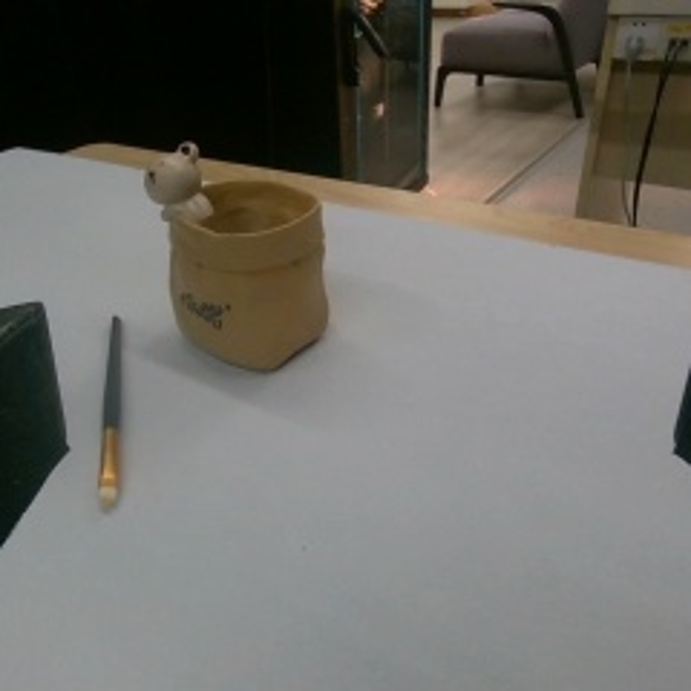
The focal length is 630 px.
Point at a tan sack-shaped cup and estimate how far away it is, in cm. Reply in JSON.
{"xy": [246, 274], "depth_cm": 28.8}
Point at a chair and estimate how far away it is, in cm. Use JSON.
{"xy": [511, 35], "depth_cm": 301.7}
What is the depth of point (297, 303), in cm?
30.9
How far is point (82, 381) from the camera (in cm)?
32.4
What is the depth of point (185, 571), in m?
0.22
